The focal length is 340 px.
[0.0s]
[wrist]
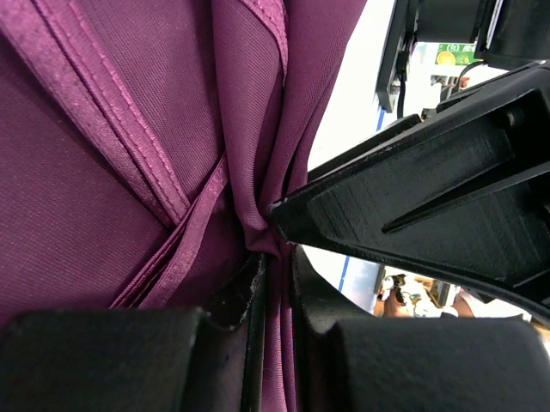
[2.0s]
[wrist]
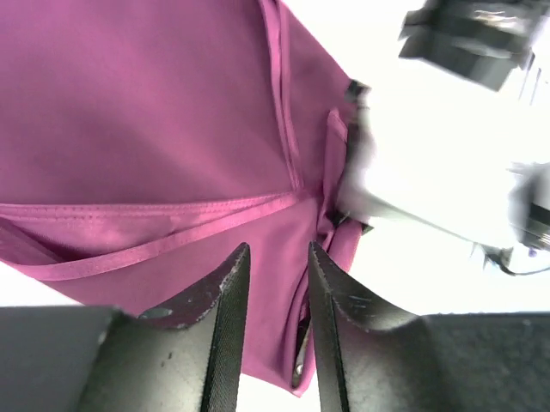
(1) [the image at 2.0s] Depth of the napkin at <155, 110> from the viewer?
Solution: Roughly 20.7 centimeters.
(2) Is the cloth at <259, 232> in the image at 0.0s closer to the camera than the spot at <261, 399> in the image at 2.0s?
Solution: Yes.
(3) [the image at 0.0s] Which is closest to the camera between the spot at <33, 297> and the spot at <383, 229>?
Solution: The spot at <33, 297>.
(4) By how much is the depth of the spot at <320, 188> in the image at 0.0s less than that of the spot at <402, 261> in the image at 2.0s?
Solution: 20.9 centimeters.
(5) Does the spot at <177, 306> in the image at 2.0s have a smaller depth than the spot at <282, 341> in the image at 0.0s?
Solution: Yes.
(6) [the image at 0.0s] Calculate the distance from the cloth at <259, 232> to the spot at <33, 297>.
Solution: Roughly 7.4 centimeters.
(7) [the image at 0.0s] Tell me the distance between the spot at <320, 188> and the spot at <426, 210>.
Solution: Roughly 3.2 centimeters.
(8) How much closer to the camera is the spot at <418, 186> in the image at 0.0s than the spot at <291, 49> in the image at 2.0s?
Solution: 17.2 centimeters.
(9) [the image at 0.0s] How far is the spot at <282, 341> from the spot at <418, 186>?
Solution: Roughly 7.8 centimeters.
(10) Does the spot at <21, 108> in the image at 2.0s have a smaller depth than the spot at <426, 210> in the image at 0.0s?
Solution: No.
